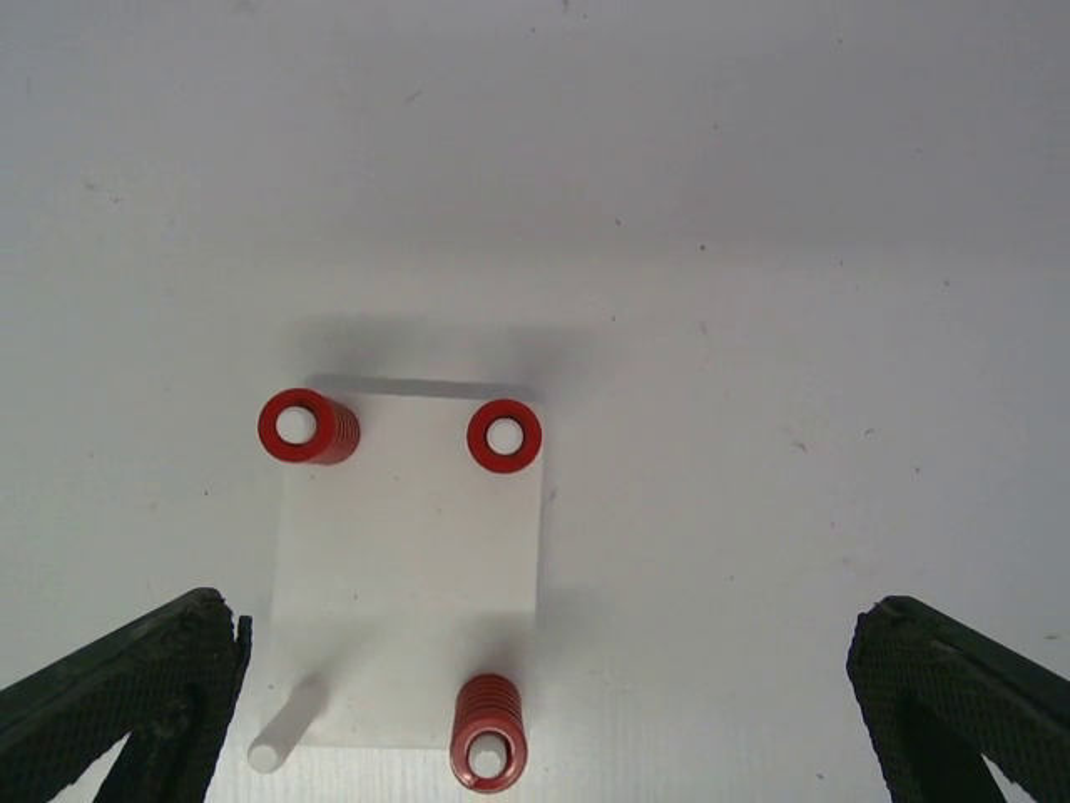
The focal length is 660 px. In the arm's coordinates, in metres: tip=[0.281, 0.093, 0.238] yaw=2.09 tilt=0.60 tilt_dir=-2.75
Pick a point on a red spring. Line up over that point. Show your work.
Red spring: pixel (489, 701)
Where the gripper would land: (502, 537)
Gap right in the picture ≈ -0.007 m
Gap up in the picture ≈ -0.064 m
Picture right, in the arm's axes = (cos(yaw), sin(yaw)) = (cos(2.09), sin(2.09)) = (-0.496, 0.868)
Picture up, in the arm's axes = (-sin(yaw), cos(yaw)) = (-0.868, -0.496)
Move = gap right × picture right + gap up × picture up = -0.007 × (-0.496, 0.868) + (-0.064) × (-0.868, -0.496) = (0.059, 0.026) m
New position = tip + move = (0.281, 0.093) + (0.059, 0.026) = (0.340, 0.119) m
Distance to move = √(0.059² + 0.026²) = 0.064 m
Already lined up (within 0.02 m)? 0.064 ≥ 0.02, so no
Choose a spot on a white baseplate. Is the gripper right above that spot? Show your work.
White baseplate: pixel (407, 567)
Where the gripper would land: (502, 537)
Gap right in the picture ≈ -0.044 m
Gap up in the picture ≈ -0.014 m
Picture right, in the arm's axes = (cos(yaw), sin(yaw)) = (cos(2.09), sin(2.09)) = (-0.496, 0.868)
Picture up, in the arm's axes = (-sin(yaw), cos(yaw)) = (-0.868, -0.496)
Move = gap right × picture right + gap up × picture up = -0.044 × (-0.496, 0.868) + (-0.014) × (-0.868, -0.496) = (0.034, -0.031) m
New position = tip + move = (0.281, 0.093) + (0.034, -0.031) = (0.315, 0.062) m
Distance to move = √(0.034² + (-0.031)²) = 0.046 m
Lined up (within 0.02 m)? 0.046 ≥ 0.02, so no
